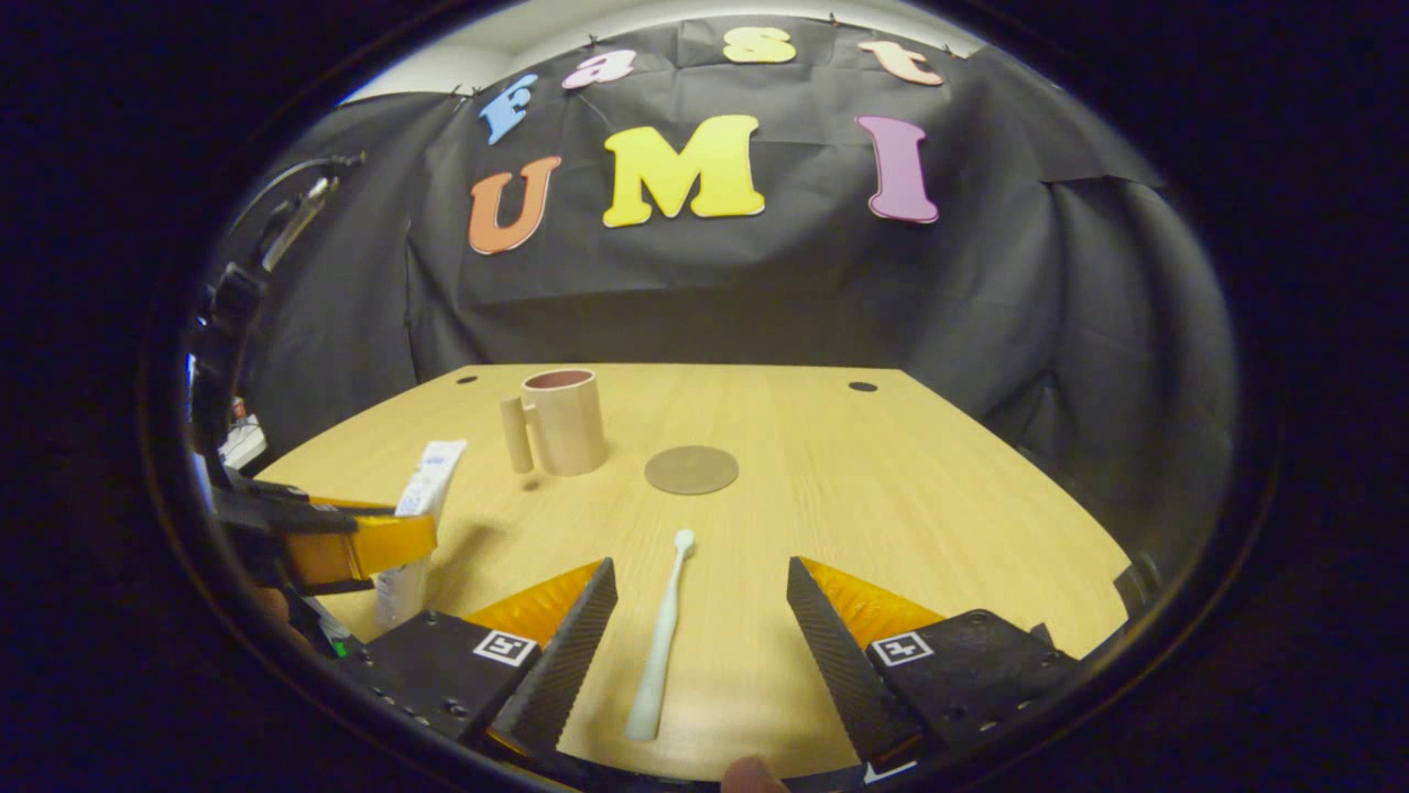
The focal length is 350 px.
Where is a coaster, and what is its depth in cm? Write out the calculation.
Position in the image: (691, 469)
Edge pixels: (645, 470), (738, 470)
Span in the image = 738 - 645 = 93 px
Actual span ≈ 8.8 cm
Distance = focal length × actual span / span in the image = 350 × 8.8 / 93 = 33.1 cm
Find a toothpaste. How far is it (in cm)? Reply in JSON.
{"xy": [423, 497], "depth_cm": 16.2}
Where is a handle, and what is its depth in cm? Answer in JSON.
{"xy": [515, 411], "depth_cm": 25.8}
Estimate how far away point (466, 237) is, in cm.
69.9
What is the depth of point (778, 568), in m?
0.20
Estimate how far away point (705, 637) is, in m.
0.15
